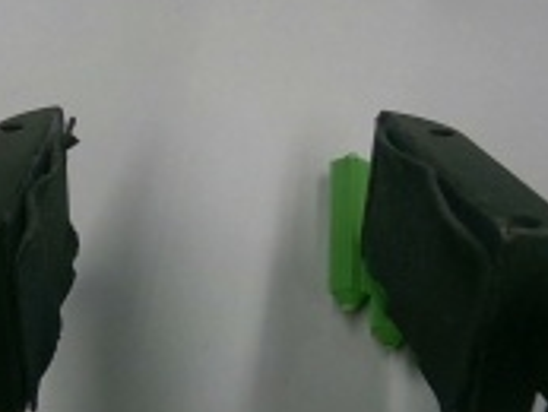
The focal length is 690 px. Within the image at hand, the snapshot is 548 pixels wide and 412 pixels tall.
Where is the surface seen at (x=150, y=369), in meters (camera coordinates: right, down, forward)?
(-0.019, 0.025, 0.104)

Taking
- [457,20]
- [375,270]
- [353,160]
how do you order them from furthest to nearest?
[457,20], [353,160], [375,270]

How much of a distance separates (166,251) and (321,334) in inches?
1.11

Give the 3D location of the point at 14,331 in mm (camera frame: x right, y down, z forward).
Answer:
(-28, 13, 70)

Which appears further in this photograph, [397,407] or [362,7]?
[362,7]

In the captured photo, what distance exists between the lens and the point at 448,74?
138 millimetres

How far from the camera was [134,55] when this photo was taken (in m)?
0.131

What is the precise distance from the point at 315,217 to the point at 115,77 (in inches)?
1.81

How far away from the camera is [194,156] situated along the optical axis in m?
0.123

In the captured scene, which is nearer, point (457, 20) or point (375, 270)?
point (375, 270)

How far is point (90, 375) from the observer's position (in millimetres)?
103

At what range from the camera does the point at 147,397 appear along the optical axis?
0.102m

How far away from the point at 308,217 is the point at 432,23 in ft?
0.171

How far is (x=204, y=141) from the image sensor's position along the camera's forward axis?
12.4cm

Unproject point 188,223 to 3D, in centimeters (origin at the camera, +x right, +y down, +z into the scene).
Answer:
(-1.5, 0.3, 11.6)

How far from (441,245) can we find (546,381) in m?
0.018

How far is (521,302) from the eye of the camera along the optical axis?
78mm

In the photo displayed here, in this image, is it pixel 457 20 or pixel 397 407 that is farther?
pixel 457 20

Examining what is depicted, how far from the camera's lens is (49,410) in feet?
0.326

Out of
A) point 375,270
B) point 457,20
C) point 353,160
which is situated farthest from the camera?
point 457,20

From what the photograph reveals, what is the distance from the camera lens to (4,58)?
127 millimetres

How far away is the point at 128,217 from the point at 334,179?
37 mm

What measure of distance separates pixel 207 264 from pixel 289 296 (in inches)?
0.56
